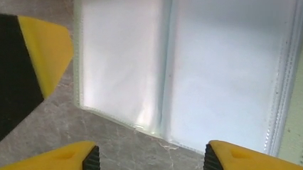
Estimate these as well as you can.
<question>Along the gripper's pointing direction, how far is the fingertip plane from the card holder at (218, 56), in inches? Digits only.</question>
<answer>2.3</answer>
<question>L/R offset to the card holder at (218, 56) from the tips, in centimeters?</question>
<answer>right 3.5</answer>
